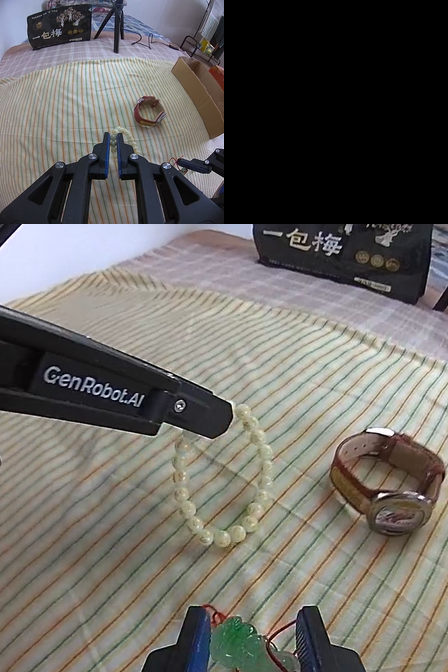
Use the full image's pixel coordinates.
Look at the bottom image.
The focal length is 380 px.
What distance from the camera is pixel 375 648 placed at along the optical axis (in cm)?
13.0

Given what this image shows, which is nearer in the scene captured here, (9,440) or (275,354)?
(9,440)

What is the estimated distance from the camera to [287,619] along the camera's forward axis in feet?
0.47

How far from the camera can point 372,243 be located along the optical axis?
1.308ft

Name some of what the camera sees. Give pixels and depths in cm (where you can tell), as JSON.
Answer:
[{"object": "green jade pendant", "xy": [239, 644], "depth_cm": 10.9}, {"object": "bracelet", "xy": [224, 491]}]

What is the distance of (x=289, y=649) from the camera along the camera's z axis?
5.08 inches

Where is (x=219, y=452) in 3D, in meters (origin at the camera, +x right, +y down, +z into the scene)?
(-0.003, 0.003, 0.216)

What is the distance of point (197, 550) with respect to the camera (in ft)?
0.56

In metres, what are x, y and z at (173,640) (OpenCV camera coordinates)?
(-0.021, 0.076, 0.140)

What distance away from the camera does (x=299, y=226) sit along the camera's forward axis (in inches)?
17.33

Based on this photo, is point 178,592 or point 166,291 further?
point 166,291

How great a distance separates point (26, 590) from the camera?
6.20 inches

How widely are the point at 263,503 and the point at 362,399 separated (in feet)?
0.39

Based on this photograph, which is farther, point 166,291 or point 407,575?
point 166,291

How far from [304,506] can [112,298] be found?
0.34 metres

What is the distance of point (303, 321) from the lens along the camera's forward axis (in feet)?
1.12

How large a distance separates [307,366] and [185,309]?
0.497ft

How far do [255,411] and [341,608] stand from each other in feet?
0.45
